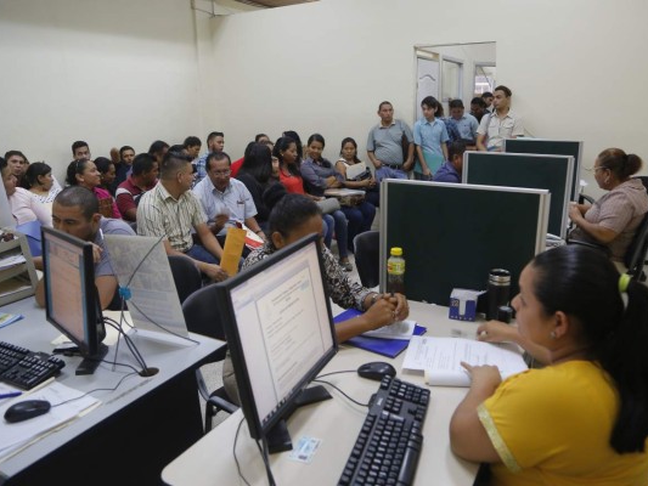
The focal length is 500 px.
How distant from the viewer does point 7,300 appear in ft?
7.15

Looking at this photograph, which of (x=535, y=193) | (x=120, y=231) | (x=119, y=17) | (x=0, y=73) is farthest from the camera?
(x=119, y=17)

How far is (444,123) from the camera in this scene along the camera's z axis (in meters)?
5.89

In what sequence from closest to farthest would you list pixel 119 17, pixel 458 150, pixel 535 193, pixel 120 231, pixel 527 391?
pixel 527 391 → pixel 535 193 → pixel 120 231 → pixel 458 150 → pixel 119 17

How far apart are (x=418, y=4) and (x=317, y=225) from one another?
4629 mm

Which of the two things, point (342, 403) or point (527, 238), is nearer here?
point (342, 403)

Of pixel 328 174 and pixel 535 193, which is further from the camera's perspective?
pixel 328 174

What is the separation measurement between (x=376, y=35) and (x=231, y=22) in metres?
2.17

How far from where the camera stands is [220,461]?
1.13 meters

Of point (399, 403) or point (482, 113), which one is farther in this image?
point (482, 113)

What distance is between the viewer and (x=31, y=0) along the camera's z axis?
498 cm

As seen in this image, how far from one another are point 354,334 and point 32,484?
1.03 m

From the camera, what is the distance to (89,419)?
136 cm

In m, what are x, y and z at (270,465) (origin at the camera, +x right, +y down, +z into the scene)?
(-0.12, 0.49, 1.11)

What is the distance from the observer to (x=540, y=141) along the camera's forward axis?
12.7 feet

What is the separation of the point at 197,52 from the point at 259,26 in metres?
0.97

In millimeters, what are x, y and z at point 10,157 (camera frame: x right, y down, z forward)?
(-2832, -775, 4583)

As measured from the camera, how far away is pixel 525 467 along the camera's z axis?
1.01 meters

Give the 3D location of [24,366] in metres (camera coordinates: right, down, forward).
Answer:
(-0.94, 0.39, 1.59)

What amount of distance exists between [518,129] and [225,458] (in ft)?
16.3

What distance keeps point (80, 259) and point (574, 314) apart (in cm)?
127

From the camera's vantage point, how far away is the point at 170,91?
258 inches

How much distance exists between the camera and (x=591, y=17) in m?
4.77
